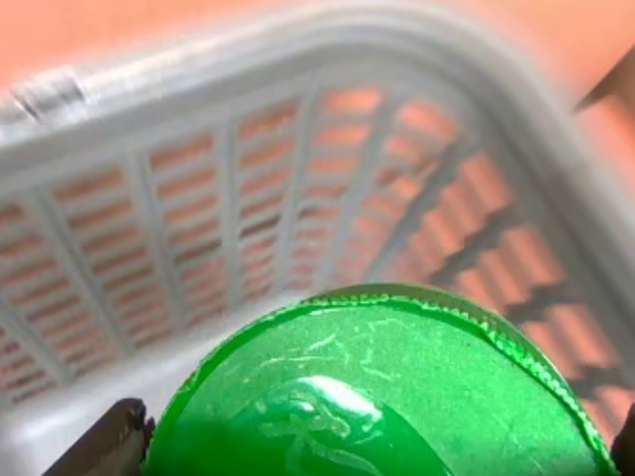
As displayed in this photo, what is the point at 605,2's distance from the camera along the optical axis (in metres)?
0.47

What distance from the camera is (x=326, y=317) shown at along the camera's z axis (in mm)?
84

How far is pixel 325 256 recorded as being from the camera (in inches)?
15.09

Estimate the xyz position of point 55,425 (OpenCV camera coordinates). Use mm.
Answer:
(-161, 116, 389)

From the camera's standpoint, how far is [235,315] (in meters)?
0.42

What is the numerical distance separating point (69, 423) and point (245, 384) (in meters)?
0.35

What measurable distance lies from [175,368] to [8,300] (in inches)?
6.41

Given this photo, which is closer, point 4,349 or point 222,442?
point 222,442

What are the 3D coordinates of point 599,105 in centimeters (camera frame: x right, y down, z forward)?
(30.4, -14.3, 64.4)

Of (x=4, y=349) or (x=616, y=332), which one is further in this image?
(x=4, y=349)

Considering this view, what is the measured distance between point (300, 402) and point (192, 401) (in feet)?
0.05

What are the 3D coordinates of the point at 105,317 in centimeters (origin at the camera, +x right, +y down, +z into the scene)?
(-11.2, 4.2, 33.1)

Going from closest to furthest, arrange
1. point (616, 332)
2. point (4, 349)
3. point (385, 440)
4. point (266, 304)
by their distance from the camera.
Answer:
1. point (385, 440)
2. point (616, 332)
3. point (4, 349)
4. point (266, 304)

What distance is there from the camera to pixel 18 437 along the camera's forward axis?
0.38m

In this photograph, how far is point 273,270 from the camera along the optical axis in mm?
377

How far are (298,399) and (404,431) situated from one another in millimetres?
15

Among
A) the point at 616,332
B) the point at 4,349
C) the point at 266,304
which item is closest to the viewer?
the point at 616,332

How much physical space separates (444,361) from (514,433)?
13 mm

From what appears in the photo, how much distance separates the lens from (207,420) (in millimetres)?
84

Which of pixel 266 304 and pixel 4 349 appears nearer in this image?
pixel 4 349

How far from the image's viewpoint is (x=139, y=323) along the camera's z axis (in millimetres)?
362

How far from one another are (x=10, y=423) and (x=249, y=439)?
13.98 inches

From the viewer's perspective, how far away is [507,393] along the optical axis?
3.11 inches
